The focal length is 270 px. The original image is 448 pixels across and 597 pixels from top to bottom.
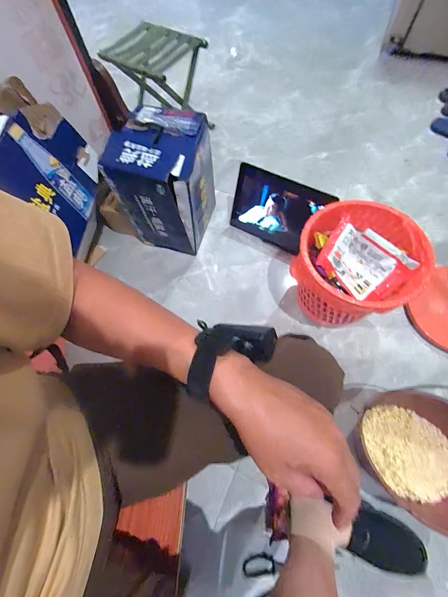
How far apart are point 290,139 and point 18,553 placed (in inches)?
54.43

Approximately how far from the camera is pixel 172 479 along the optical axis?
1.064 ft

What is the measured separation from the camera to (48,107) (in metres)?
0.629

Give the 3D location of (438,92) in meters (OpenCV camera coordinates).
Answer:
(1.028, -0.986, 1.271)

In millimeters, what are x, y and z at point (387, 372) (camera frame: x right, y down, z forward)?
(435, 196, 707)

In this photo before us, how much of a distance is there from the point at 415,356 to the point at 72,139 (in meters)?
1.085

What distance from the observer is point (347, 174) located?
43.11 inches

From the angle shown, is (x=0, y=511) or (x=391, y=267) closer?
(x=0, y=511)

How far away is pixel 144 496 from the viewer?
1.156 ft

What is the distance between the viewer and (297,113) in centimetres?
123.0

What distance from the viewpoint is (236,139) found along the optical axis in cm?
121.1

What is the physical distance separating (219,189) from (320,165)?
44.4 centimetres

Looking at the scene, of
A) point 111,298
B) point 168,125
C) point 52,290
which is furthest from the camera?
point 168,125

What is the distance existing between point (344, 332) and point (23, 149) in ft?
3.044

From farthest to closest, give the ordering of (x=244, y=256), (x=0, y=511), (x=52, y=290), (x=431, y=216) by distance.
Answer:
(x=431, y=216), (x=244, y=256), (x=52, y=290), (x=0, y=511)

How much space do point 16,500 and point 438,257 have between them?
121.6 cm

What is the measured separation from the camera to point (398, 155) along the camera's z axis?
1.087 meters

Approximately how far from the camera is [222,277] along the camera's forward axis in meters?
0.870

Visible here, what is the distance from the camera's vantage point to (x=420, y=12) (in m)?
1.306

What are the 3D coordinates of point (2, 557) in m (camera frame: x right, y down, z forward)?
(-0.137, 0.160, 0.164)

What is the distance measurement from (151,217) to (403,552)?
36.37 inches

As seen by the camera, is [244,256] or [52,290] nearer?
[52,290]
